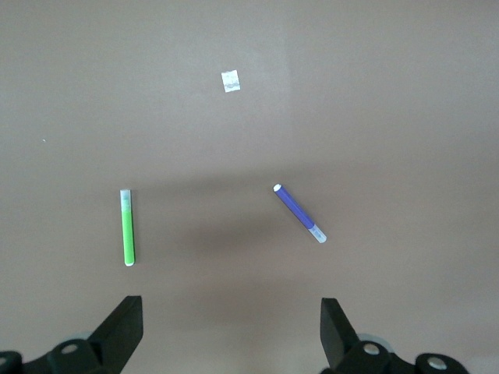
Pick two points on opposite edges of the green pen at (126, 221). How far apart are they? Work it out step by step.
Real size ≈ 13.3 cm
Edge pixels: (125, 189), (129, 265)
Apparent size = √((129 - 125)² + (265 - 189)²) = 76 px
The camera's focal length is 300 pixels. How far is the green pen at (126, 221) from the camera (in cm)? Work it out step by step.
Distance = focal length × real size / apparent size = 300 × 13.3 / 76 = 52.5 cm
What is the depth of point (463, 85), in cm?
49.2
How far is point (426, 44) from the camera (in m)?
0.475
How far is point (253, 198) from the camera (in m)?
0.513
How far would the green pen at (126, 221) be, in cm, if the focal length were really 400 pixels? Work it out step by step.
Distance = focal length × real size / apparent size = 400 × 13.3 / 76 = 70.0 cm
